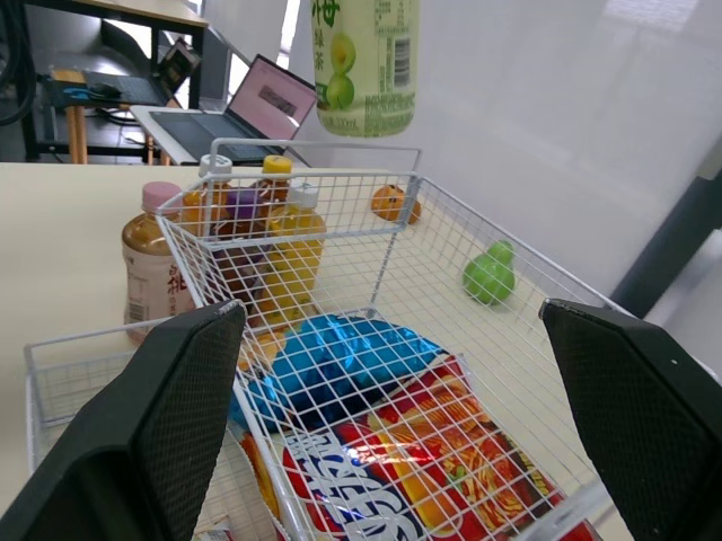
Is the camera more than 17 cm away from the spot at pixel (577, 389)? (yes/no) No
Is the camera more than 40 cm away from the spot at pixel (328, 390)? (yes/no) No
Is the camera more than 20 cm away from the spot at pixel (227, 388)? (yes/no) No
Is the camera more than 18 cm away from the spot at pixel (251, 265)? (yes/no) Yes
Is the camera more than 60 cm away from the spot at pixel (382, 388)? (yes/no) No
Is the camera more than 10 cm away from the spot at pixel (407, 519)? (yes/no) Yes
